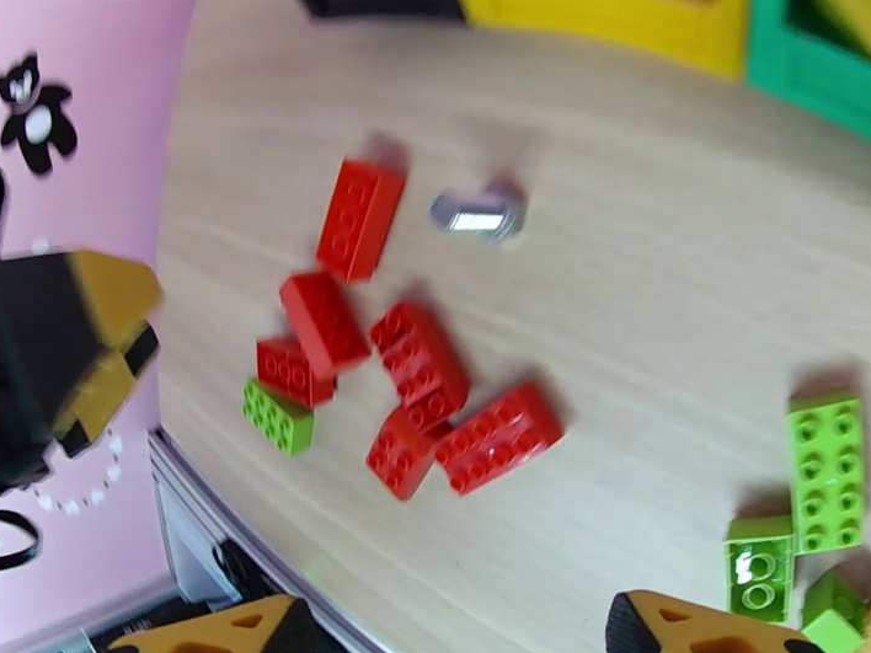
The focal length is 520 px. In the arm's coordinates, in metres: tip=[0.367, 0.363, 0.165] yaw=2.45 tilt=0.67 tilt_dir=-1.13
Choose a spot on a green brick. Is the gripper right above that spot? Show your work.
Green brick: at (824, 424)
Going straight down, the gripper lands at: (665, 416)
Gap right in the picture ≈ 0.071 m
Gap up in the picture ≈ 0.011 m
Picture right, in the arm's axes = (cos(yaw), sin(yaw)) = (cos(2.45), sin(2.45)) = (-0.770, 0.638)
Picture up, in the arm's axes = (-sin(yaw), cos(yaw)) = (-0.638, -0.770)
Move = gap right · picture right + gap up · picture up = 0.071 · (-0.770, 0.638) + 0.011 · (-0.638, -0.770) = (-0.062, 0.037) m
Target = tip + move = (0.367, 0.363) + (-0.062, 0.037) = (0.305, 0.400) m
Length of the move = √((-0.062)² + 0.037²) = 0.072 m
Lined up (within 0.02 m)? 0.072 ≥ 0.02, so no
